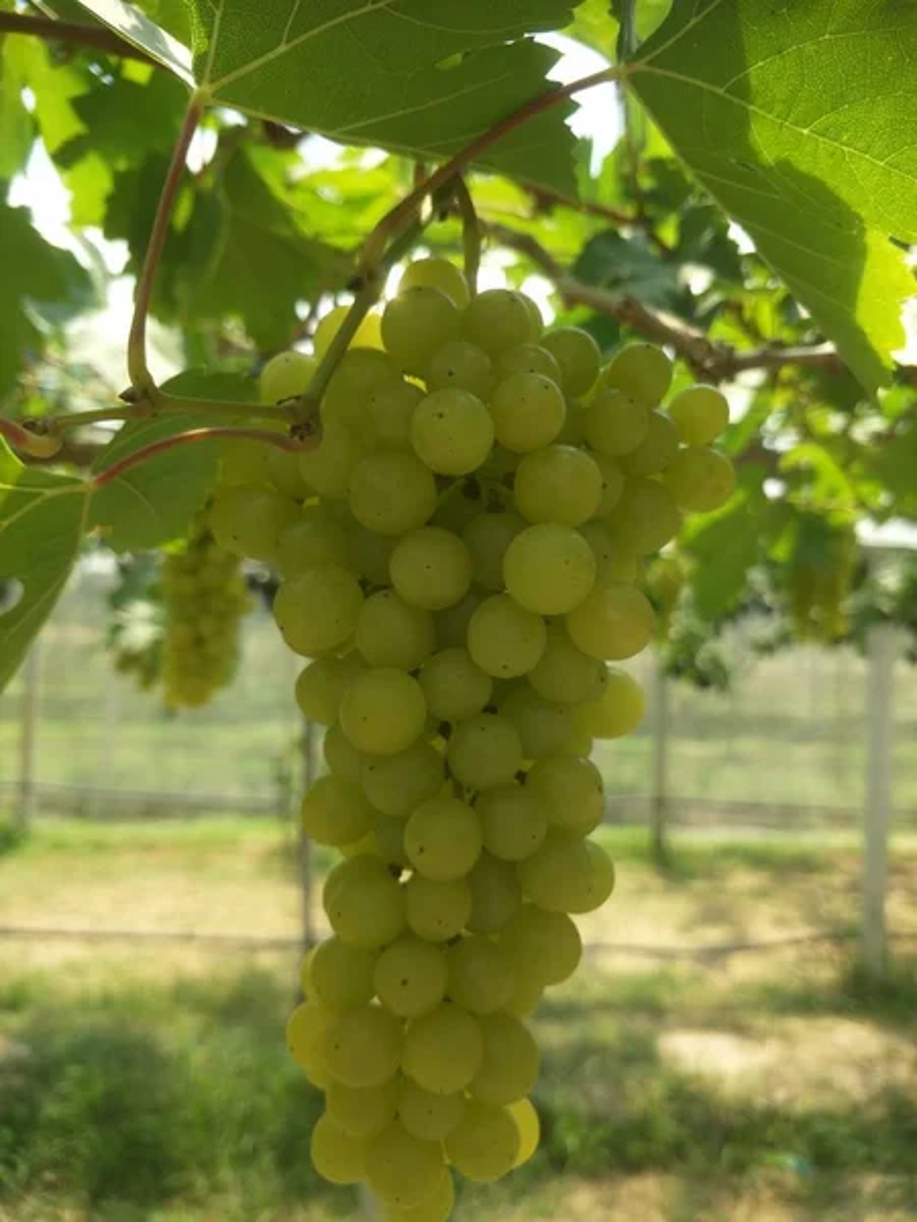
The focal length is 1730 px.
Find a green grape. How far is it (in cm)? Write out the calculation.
Location: (567, 876)
Endpoints: (520, 874), (614, 876)
Span in pixels = √((614 - 520)² + (876 - 874)²) = 94 px
True span ≈ 2.0 cm
Distance from the camera = focal length · true span / span in pixels = 1730 · 2.0 / 94 = 36.8 cm
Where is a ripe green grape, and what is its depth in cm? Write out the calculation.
Location: (443, 1049)
Endpoints: (428, 1090), (459, 1007)
Span in pixels = √((459 - 428)² + (1090 - 1007)²) = 89 px
True span ≈ 1.8 cm
Distance from the camera = focal length · true span / span in pixels = 1730 · 1.8 / 89 = 35.0 cm
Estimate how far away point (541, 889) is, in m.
0.365
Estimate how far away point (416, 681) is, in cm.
36.1
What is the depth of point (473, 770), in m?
0.357
